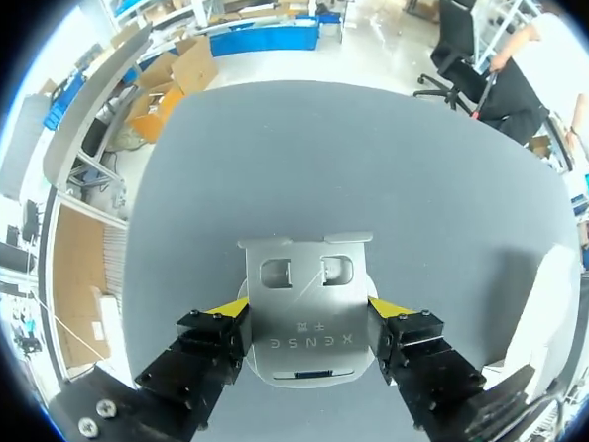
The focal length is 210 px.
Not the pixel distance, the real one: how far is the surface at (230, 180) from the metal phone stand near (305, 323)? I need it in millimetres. 190 millimetres.
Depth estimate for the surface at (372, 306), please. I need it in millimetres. 94 millimetres.
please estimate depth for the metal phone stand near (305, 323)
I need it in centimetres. 9.6 centimetres.
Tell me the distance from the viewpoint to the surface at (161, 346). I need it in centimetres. 18.4 centimetres.
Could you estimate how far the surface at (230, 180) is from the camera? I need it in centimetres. 23.6 centimetres.
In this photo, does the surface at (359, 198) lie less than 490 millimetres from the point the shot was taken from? Yes.
